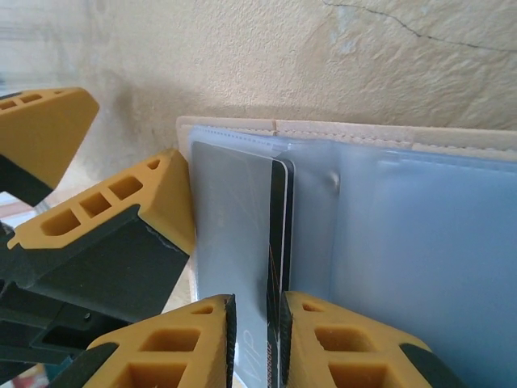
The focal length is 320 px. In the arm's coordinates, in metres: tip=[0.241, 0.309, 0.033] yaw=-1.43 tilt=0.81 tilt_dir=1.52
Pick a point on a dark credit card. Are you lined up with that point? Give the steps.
Dark credit card: pixel (279, 234)
Going straight down, the gripper lands at: (282, 292)
Offset right in the picture ≈ -0.003 m
Offset up in the picture ≈ 0.018 m
Picture right, in the arm's axes = (cos(yaw), sin(yaw)) = (cos(-1.43), sin(-1.43)) = (0.140, -0.990)
Picture up, in the arm's axes = (-sin(yaw), cos(yaw)) = (0.990, 0.140)
Move = offset right * picture right + offset up * picture up = -0.003 * (0.140, -0.990) + 0.018 * (0.990, 0.140) = (0.017, 0.005) m
Goal = tip + move = (0.241, 0.309) + (0.017, 0.005) = (0.258, 0.314) m
Length of the move = sqrt(0.017^2 + 0.005^2) = 0.018 m
Lined up (within 0.02 m)? 0.018 < 0.02, so yes
